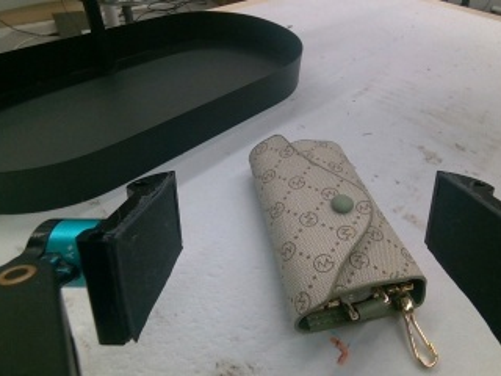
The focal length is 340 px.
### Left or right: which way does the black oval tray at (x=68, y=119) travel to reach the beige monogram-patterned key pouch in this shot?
right

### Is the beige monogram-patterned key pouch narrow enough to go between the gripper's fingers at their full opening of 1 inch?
no

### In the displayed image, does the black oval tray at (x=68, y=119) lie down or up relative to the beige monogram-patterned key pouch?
up

